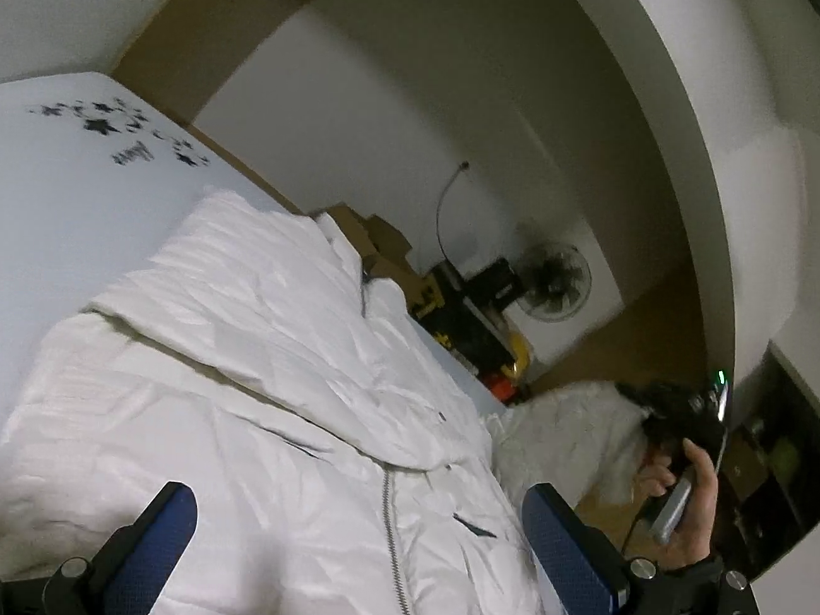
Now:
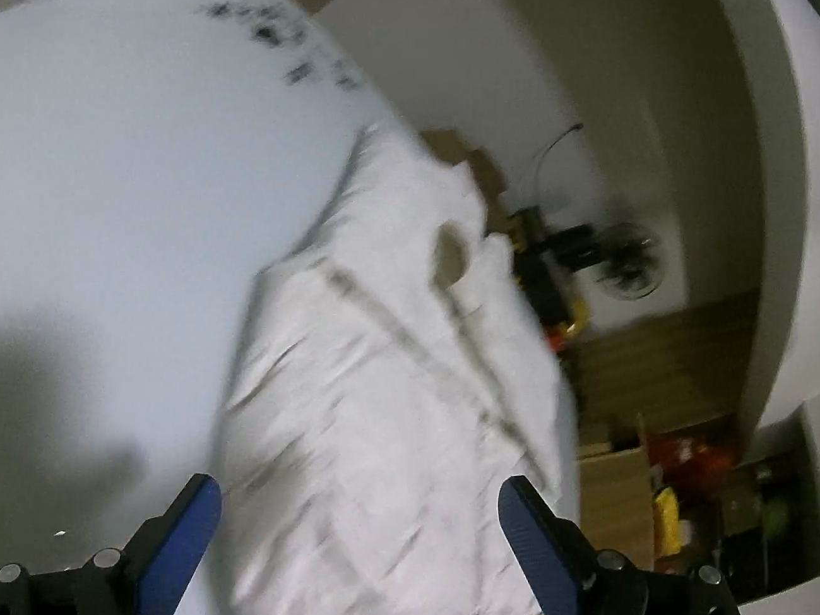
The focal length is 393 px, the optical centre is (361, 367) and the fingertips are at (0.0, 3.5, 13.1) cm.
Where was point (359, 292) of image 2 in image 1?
[140, 332]
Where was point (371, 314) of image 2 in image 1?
[167, 356]
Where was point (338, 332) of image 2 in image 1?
[109, 380]
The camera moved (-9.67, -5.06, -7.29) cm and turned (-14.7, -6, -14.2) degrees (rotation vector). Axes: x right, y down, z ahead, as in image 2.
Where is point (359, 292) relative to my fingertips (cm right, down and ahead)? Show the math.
Match in image 1: (140, 332)
Lens distortion: too large to triangulate
Estimated depth ≈ 29.1 cm
Right of the camera ≈ -0.1 cm
Down from the camera ≈ -5.7 cm
Offset = (right, down, depth) - fingertips = (-0.1, -5.7, 29.1) - (0.0, 3.5, 13.1) = (-0.1, -9.2, 16.0) cm
Between the fingers? no
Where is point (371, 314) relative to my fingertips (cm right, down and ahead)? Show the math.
Match in image 1: (167, 356)
Lens distortion: too large to triangulate
Estimated depth ≈ 29.4 cm
Right of the camera = (x - centre x) * depth / focal length = (371 - 361) * 29.4 / 393 = 0.7 cm
Down from the camera = (y - centre y) * depth / focal length = (314 - 367) * 29.4 / 393 = -4.0 cm
Offset = (right, down, depth) - fingertips = (0.7, -4.0, 29.4) - (0.0, 3.5, 13.1) = (0.7, -7.5, 16.3) cm
Between the fingers? no
